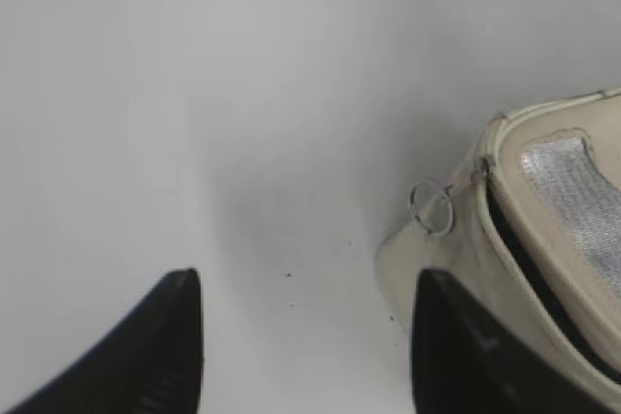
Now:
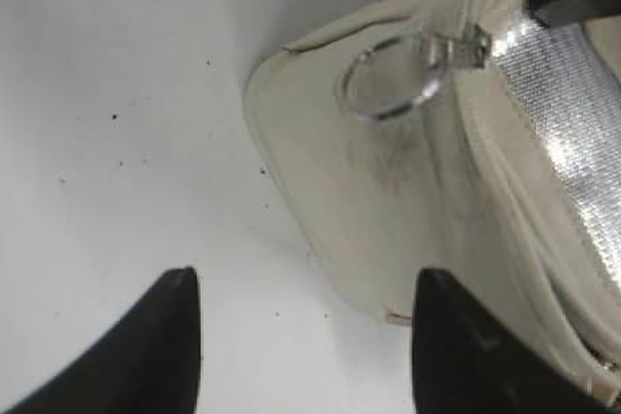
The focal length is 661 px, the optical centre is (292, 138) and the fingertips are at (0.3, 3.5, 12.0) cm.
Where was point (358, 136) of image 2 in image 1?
[436, 255]
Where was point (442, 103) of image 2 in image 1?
[472, 212]
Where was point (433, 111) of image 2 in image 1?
[468, 217]
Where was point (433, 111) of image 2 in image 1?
[468, 217]
